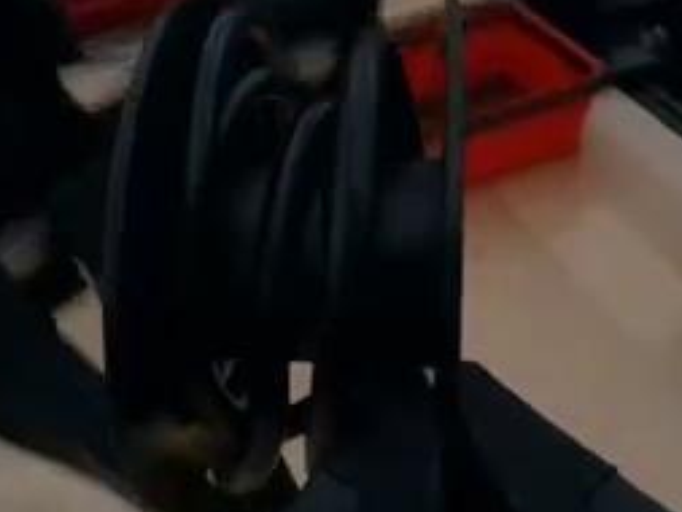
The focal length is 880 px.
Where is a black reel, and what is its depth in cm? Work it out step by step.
Location: (300, 278)
Endpoints: (106, 239), (458, 257)
Apparent size = √((458 − 106)² + (257 − 239)²) = 352 px
True size ≈ 4.2 cm
Depth = focal length × true size ÷ apparent size = 880 × 4.2 ÷ 352 = 10.5 cm
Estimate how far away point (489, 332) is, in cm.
41.7
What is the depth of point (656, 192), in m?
0.480
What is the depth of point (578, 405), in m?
0.379
